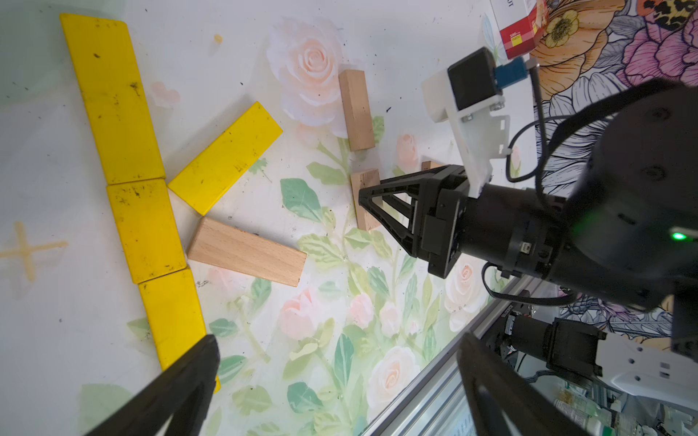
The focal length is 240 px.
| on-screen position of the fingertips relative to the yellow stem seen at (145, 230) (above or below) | below |
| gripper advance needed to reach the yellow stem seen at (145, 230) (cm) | 7 |
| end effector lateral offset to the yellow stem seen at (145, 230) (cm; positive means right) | -12 |
